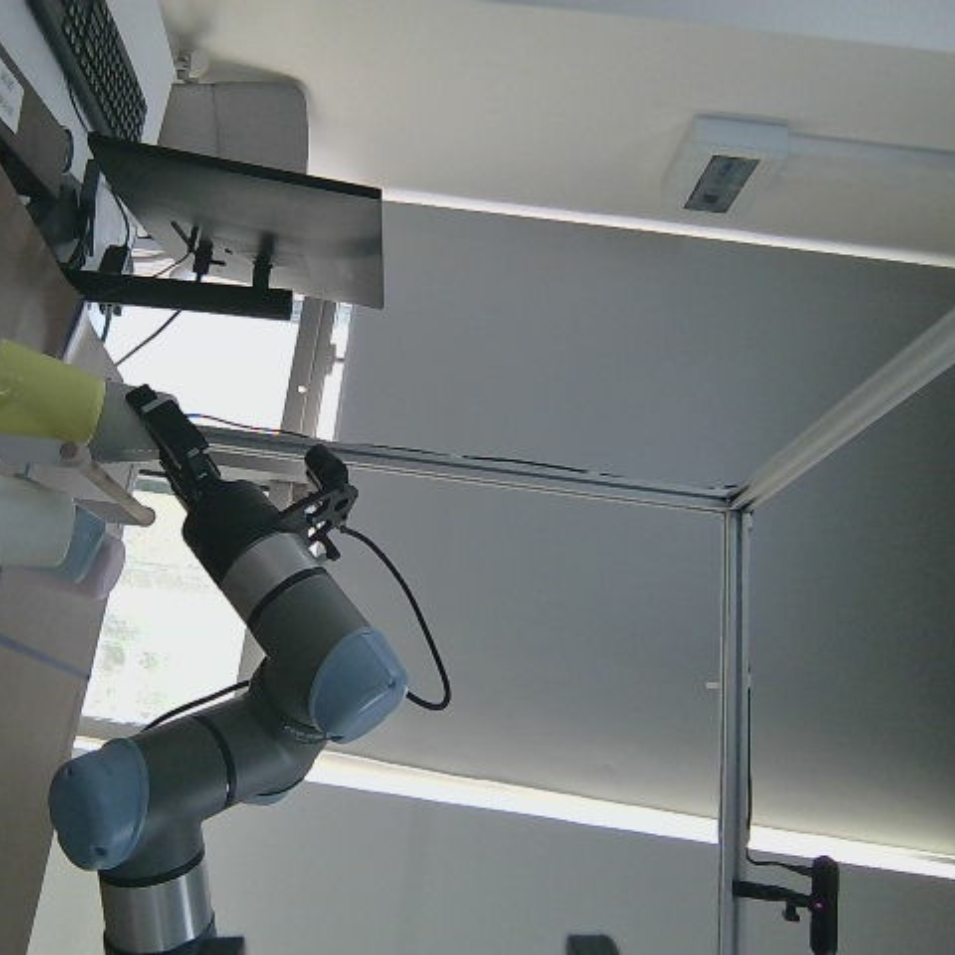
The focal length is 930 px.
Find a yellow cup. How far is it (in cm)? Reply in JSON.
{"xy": [38, 396], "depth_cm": 70.6}
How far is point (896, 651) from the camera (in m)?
2.505
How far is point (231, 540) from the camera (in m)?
0.648
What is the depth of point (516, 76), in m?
2.327
